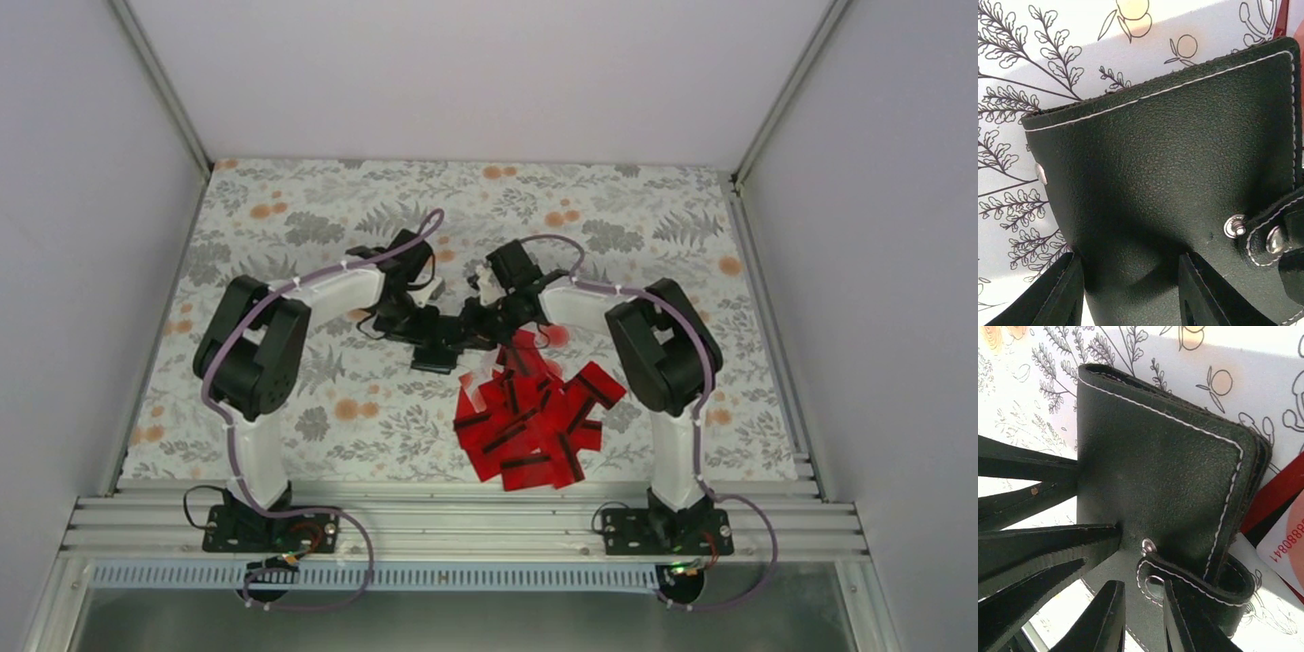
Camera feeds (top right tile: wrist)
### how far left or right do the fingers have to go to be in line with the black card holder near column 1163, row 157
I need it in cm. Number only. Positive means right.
0.8

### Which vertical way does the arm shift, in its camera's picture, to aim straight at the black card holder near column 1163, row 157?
up

